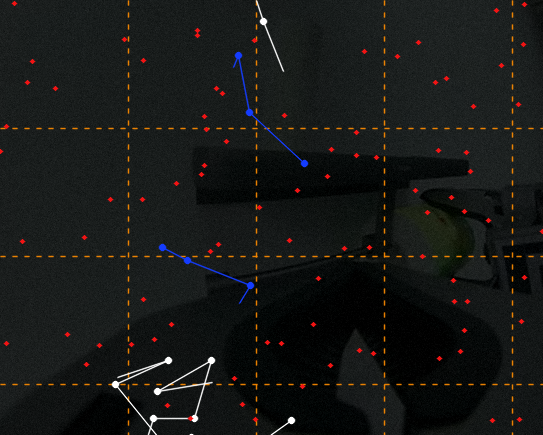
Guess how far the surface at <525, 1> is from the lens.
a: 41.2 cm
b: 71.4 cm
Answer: a
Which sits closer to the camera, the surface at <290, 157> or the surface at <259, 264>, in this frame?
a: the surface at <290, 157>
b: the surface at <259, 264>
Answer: a
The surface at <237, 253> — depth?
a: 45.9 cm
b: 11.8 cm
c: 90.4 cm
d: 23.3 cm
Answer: d
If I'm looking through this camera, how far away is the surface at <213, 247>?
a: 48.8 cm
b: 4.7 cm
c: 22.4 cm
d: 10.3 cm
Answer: c
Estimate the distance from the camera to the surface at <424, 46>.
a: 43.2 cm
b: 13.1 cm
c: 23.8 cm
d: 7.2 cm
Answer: c
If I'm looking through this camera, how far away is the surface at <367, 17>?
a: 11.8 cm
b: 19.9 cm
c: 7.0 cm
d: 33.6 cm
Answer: b
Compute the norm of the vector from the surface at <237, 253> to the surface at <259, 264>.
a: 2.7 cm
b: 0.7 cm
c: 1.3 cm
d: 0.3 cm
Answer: a
